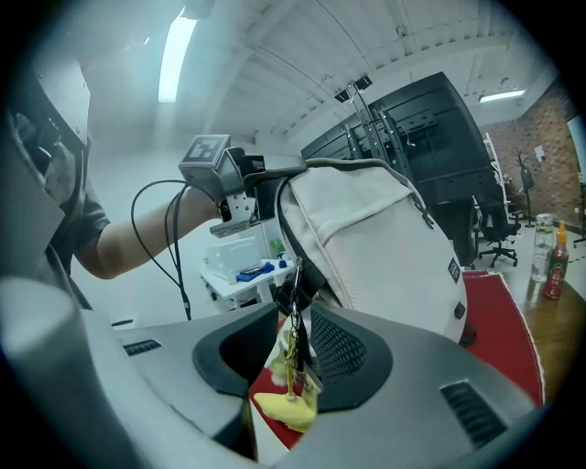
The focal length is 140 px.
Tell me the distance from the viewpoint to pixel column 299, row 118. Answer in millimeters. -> Close to 2159 millimeters.
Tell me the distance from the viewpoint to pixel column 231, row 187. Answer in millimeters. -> Close to 171 millimeters.
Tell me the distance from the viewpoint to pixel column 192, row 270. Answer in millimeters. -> Close to 1509 millimeters.
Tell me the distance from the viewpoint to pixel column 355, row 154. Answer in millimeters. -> Close to 675 millimeters.
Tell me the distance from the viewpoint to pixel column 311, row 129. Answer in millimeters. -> Close to 2503 millimeters.
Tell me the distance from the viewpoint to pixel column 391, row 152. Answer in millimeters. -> Close to 581 millimeters.
